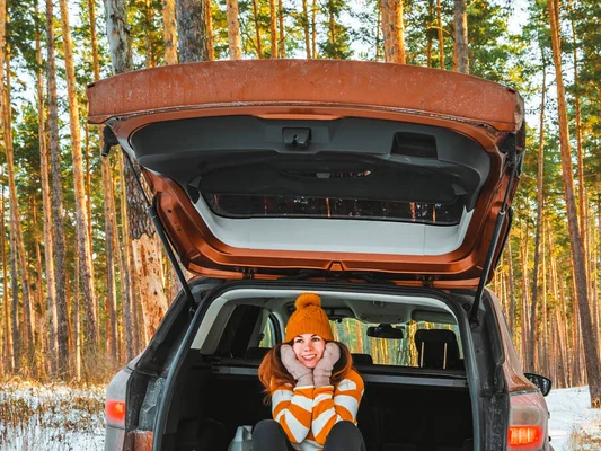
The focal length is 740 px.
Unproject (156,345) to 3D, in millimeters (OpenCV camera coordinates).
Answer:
(-648, 539, 3336)

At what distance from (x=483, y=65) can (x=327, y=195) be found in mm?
22723

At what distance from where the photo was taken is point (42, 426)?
7428 mm

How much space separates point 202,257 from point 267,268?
0.35m

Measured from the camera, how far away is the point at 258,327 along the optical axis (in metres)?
4.99

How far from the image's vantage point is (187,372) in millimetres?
3544

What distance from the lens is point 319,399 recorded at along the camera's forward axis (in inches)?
138

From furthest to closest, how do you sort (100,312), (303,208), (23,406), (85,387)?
(100,312)
(85,387)
(23,406)
(303,208)

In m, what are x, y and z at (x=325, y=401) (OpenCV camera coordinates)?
(0.12, 0.83, 3.50)

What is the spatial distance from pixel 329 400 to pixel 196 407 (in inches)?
26.9

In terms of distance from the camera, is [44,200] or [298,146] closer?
[298,146]

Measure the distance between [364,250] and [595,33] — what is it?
18.9 metres

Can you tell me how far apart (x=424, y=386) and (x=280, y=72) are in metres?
2.22

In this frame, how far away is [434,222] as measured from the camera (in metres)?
3.60

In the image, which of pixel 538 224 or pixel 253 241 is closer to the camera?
pixel 253 241

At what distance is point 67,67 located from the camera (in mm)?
18725

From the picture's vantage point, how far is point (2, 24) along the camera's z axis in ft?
49.1

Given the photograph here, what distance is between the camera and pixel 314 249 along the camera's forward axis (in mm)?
3706

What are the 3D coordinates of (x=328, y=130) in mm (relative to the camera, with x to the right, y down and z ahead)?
(102, -343, 2667)

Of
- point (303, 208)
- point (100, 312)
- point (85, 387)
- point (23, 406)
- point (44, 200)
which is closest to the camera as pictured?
point (303, 208)

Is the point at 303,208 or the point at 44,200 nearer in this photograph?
the point at 303,208

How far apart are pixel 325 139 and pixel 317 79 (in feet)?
1.40

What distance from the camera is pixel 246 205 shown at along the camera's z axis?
12.2ft
